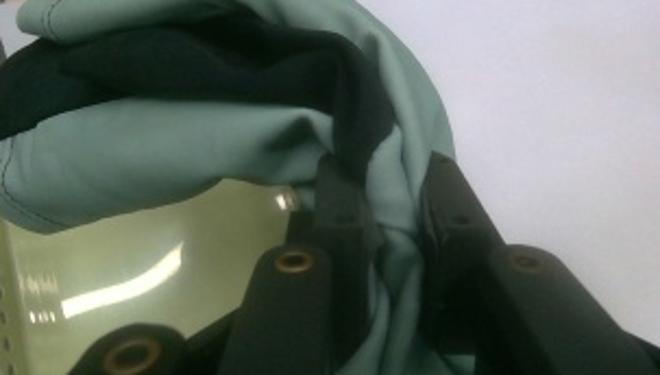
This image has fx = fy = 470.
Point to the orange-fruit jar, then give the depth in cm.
No orange-fruit jar visible.
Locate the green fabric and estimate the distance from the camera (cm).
<203, 83>, 11 cm
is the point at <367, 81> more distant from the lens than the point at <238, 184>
No.
